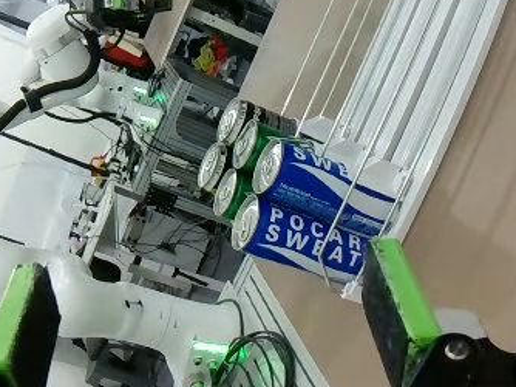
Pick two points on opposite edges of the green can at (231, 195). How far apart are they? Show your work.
Physical size ≈ 4.9 cm
Edges: (221, 217), (243, 173)
Size in pixels = sqrt((243 - 221)^2 + (217 - 173)^2) = 49 px
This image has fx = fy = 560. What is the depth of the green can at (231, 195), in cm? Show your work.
Distance from the camera = focal length * physical size / size in pixels = 560 * 4.9 / 49 = 56.0 cm
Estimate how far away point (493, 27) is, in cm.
47.8
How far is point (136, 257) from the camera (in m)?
3.327
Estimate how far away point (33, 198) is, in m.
2.913
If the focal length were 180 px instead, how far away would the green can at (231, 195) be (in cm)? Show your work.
Distance from the camera = focal length * physical size / size in pixels = 180 * 4.9 / 49 = 18.0 cm
